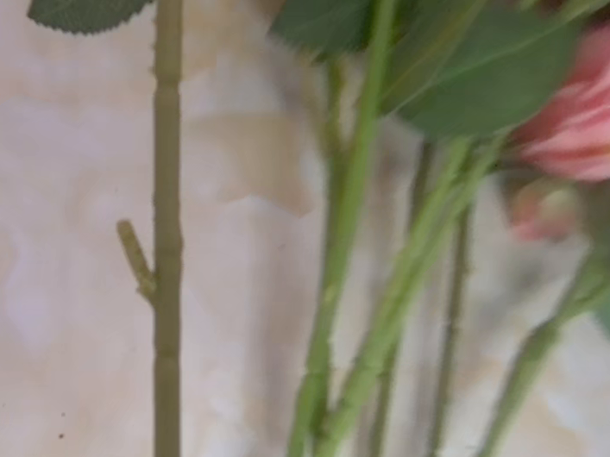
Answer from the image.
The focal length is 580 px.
Say the depth of pixel (518,441).
a) 13.6 cm
b) 20.4 cm
Answer: b
Now determine: pixel (108,329) or pixel (594,182), which is farther from the camera?
a) pixel (108,329)
b) pixel (594,182)
Answer: b
Distance from pixel (536,396) to pixel (324,13)?
a) 13.7 cm
b) 23.2 cm
Answer: a
Which would the camera see as farther away: pixel (121,410) or pixel (536,396)?
a) pixel (536,396)
b) pixel (121,410)
Answer: a
So how far away from us is pixel (324,13) in this picture?
a) 15.2 cm
b) 4.7 cm
c) 8.4 cm
d) 2.6 cm
Answer: a
What depth does the camera see pixel (72,113) at?
a) 15.2 cm
b) 7.4 cm
Answer: a
I'd like to know the distance between pixel (121,410) and pixel (518,441).
a) 13.1 cm
b) 6.5 cm
Answer: a
